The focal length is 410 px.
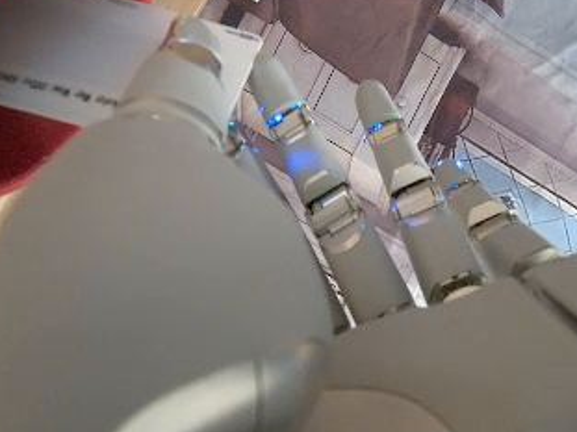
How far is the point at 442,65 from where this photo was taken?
471 millimetres

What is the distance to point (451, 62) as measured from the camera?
1.544 ft

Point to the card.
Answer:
(64,56)

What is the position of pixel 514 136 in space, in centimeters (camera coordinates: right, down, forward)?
(28.3, -9.1, 48.1)

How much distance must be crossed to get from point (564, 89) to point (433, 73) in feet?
0.561

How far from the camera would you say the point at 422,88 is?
0.476 meters

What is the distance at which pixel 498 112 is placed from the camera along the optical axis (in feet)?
1.568

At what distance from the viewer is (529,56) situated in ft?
1.541

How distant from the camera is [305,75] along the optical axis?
18.64 inches

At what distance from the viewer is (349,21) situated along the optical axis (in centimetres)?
46.6

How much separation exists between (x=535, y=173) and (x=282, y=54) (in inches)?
13.32

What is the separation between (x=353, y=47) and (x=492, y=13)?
174 mm

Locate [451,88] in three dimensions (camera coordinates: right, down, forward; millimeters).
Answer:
(199, -143, 475)

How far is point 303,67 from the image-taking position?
472mm

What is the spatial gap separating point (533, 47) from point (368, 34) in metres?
0.206
